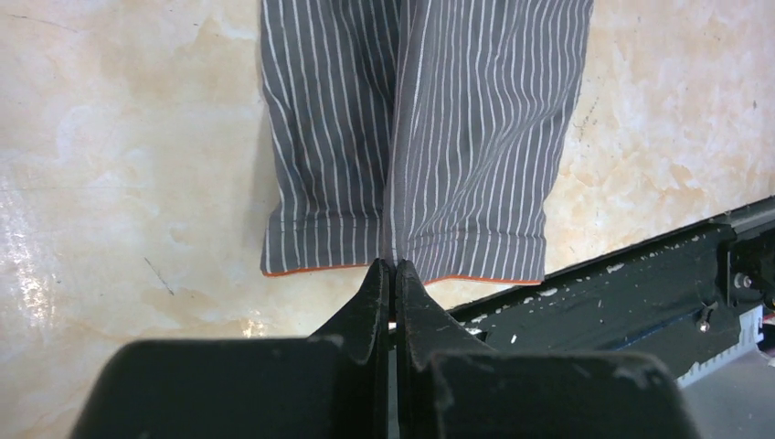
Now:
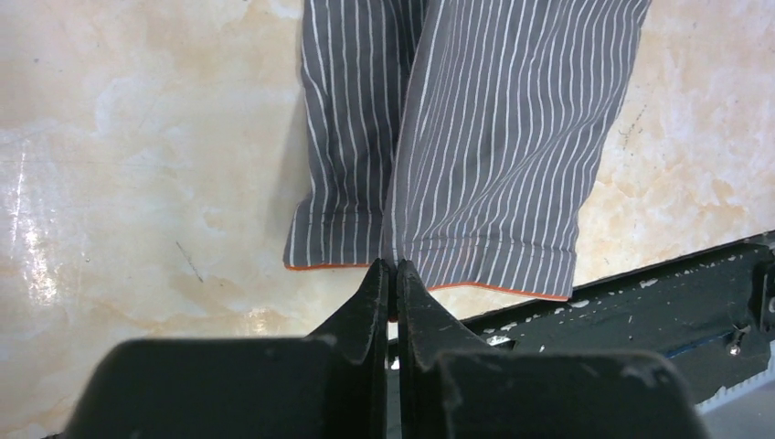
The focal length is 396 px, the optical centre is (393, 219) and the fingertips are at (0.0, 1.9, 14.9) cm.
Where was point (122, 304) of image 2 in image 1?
[95, 321]
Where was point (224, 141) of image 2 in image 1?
[185, 159]
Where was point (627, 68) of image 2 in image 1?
[580, 61]
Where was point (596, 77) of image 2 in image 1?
[554, 70]
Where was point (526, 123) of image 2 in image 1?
[498, 116]
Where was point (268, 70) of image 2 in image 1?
[223, 90]
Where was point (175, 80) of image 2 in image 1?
[133, 104]
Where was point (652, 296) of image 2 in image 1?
[620, 280]
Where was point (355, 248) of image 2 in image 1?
[330, 251]
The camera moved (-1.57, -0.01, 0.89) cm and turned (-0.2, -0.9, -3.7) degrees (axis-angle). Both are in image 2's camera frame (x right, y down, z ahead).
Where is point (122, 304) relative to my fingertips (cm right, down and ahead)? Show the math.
In image 1: (95, 321)
Lens distortion: small
Without the rotation = (95, 321) rotated by (0.2, 0.9, 3.7) degrees = (99, 299)
Parallax in x = 99 − 122 = -23 px
Pixels from centre = 99 − 393 = -294 px
Depth = (focal length × move right − pixels from centre × move ahead) / parallax = (396 × (-1.57) − (-294) × 0.89) / (-23) = (-621.72 − (-261.66)) / (-23) = -360.06 / (-23) = 15.7 cm
Right of the camera ≈ -10.9 cm
Down from the camera ≈ 3.4 cm
Offset = (right, down, depth) − fingertips = (-10.9, 3.4, 15.7) − (0.0, 1.9, 14.9) = (-10.9, 1.5, 0.8) cm
Is that point where the fingertips would close? no
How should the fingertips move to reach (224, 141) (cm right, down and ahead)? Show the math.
In image 1: (185, 159)
Lens distortion: small
Without the rotation = (185, 159) rotated by (0.2, 0.9, 3.7) degrees = (197, 145)
Parallax in x = 197 − 224 = -27 px
Pixels from centre = 197 − 393 = -196 px
Depth = (focal length × move right − pixels from centre × move ahead) / parallax = (396 × (-1.57) − (-196) × 0.89) / (-27) = (-621.72 − (-174.44)) / (-27) = -447.28 / (-27) = 16.6 cm
Right of the camera = (x − centre x) × depth / focal length = (224 − 393) × 16.6 / 396 = -7.1 cm
Down from the camera = (y − centre y) × depth / focal length = (141 − 219) × 16.6 / 396 = -3.3 cm
Offset = (right, down, depth) − fingertips = (-7.1, -3.3, 16.6) − (0.0, 1.9, 14.9) = (-7.1, -5.2, 1.7) cm
Is that point where the fingertips would close? no
